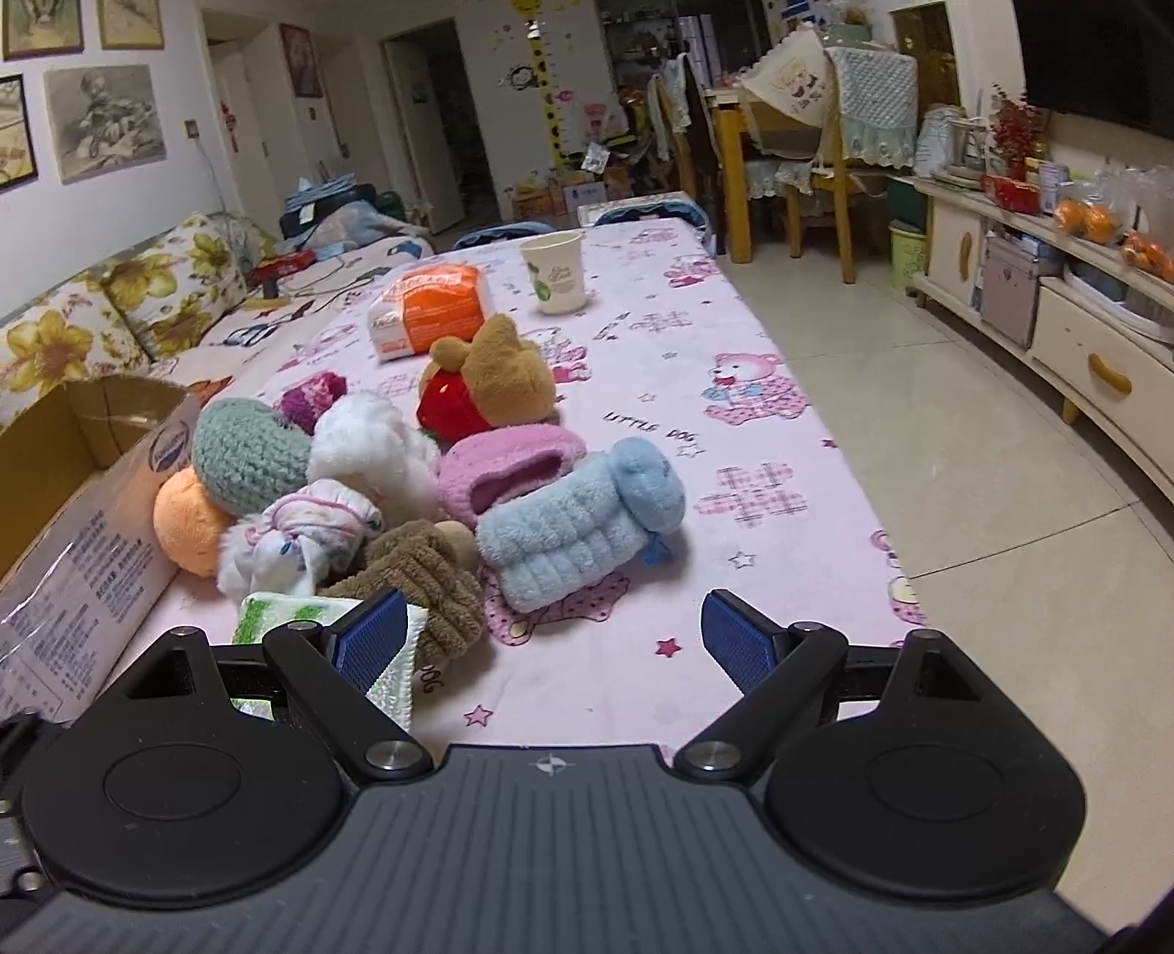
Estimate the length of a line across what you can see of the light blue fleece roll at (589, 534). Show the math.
True span: about 3.8 cm
Opposite edges: (560, 477), (610, 574)
Span in the image = sqrt((610 - 560)^2 + (574 - 477)^2) = 109 px
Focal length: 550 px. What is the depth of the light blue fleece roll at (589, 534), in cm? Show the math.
Distance from the camera = focal length * true span / span in the image = 550 * 3.8 / 109 = 19.2 cm
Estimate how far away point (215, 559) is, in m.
0.235
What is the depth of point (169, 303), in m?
1.084
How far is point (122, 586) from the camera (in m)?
0.217
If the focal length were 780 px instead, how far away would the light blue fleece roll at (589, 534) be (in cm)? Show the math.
Distance from the camera = focal length * true span / span in the image = 780 * 3.8 / 109 = 27.2 cm
